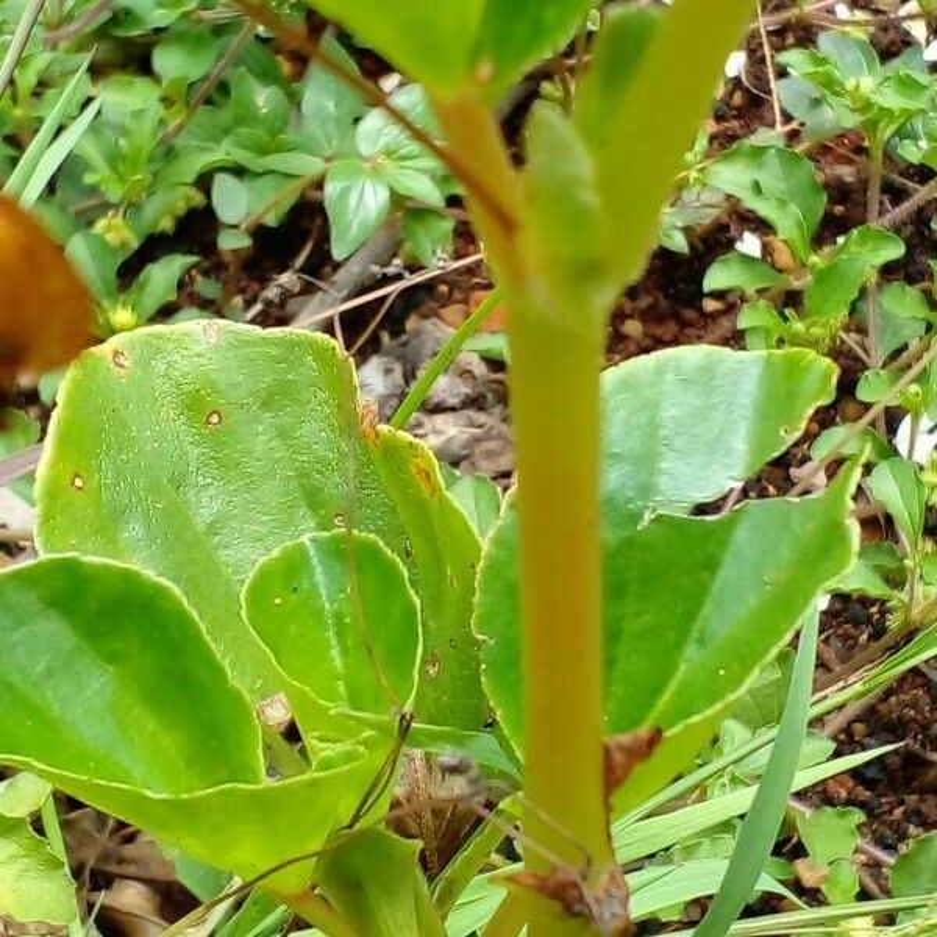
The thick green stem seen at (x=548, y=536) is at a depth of 292 mm.
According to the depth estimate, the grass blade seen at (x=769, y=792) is 403 mm from the camera.
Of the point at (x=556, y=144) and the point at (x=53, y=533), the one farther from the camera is the point at (x=53, y=533).
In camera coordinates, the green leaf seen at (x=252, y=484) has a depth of 430 mm.
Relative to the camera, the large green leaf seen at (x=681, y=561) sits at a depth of 378 mm.
